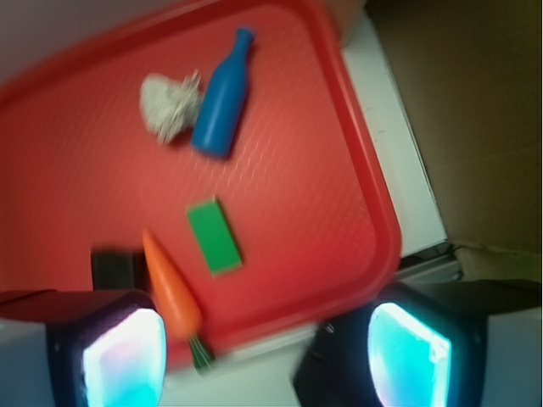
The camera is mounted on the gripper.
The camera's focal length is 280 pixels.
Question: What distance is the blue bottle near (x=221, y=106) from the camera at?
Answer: Approximately 241 millimetres

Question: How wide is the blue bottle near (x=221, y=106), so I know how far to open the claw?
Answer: Approximately 34 millimetres

